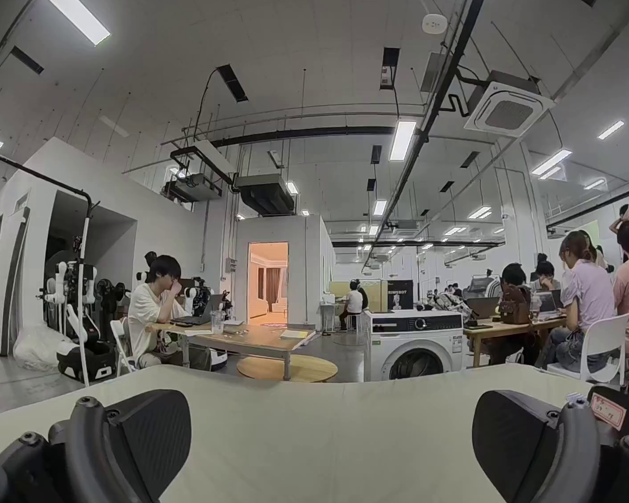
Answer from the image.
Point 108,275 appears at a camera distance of 401.4 cm.
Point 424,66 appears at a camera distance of 383.7 cm.
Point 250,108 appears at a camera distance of 534.4 cm.
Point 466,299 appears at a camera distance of 166.6 cm.
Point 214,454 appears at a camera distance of 44.4 cm.
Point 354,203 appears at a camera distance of 914.7 cm.
